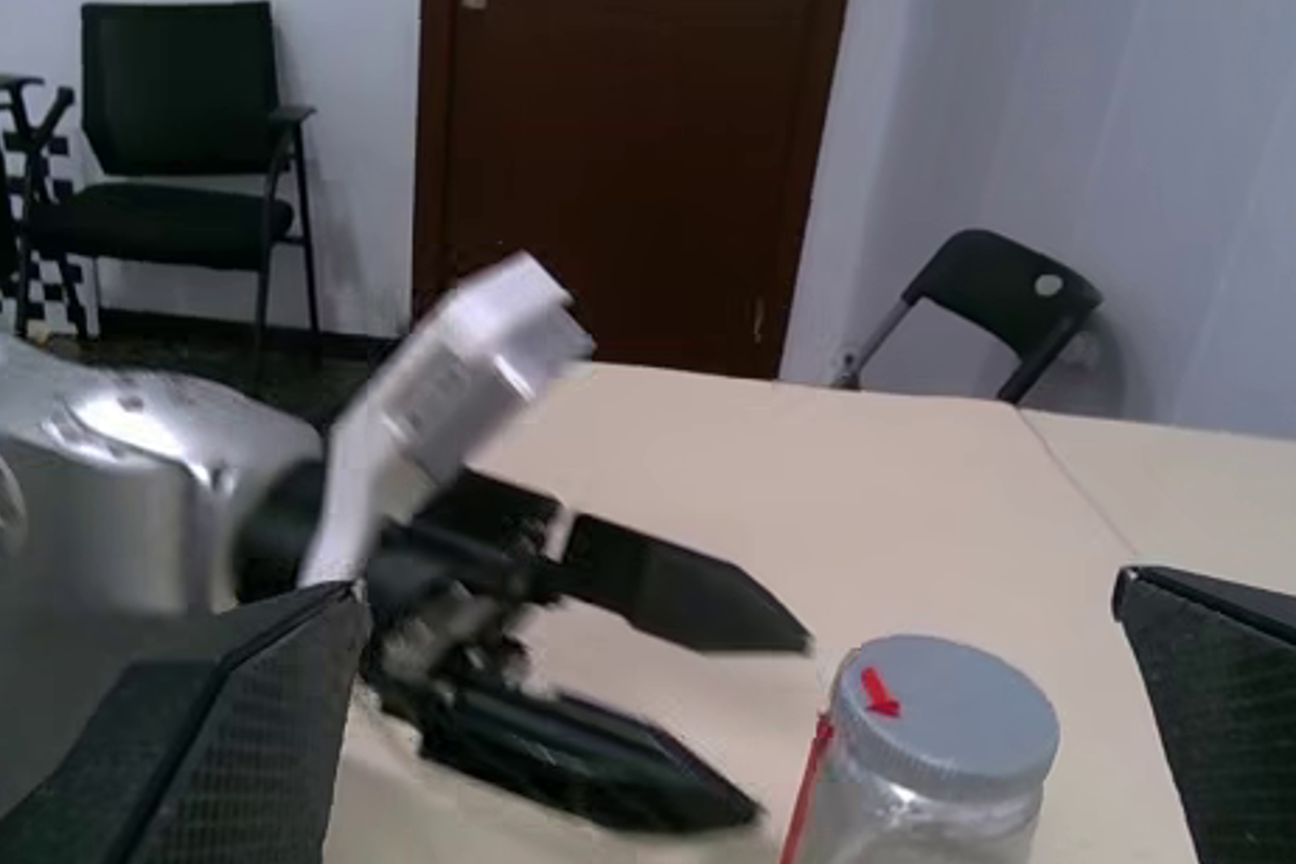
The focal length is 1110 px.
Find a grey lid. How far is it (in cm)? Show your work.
Position in the image: (972, 730)
Edges: (836, 679), (1052, 760)
Apparent span = √((1052 − 836)² + (760 − 679)²) = 231 px
True span ≈ 4.9 cm
Distance = focal length × true span / apparent span = 1110 × 4.9 / 231 = 23.5 cm
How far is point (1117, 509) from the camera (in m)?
0.64
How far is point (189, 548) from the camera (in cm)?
24.8
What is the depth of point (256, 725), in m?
0.07
